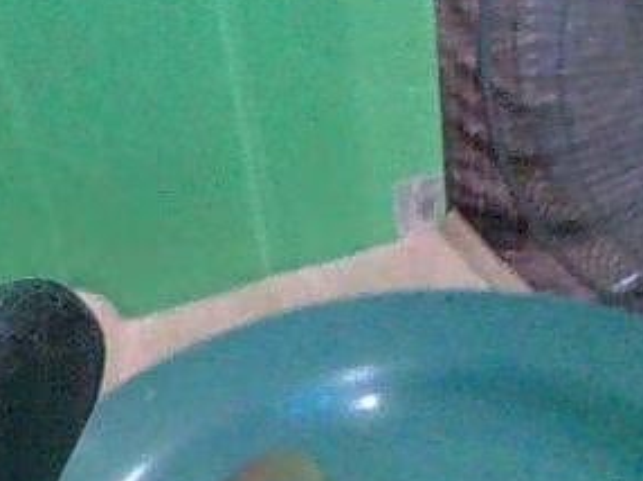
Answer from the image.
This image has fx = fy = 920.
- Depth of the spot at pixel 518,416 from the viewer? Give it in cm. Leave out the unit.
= 25.1
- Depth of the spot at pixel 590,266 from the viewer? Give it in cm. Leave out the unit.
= 64.8
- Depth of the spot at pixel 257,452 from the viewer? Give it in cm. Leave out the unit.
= 26.1
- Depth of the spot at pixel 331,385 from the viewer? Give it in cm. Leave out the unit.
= 27.2
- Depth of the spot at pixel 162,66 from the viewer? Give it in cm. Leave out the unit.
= 31.5
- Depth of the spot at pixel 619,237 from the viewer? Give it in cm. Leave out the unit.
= 60.3
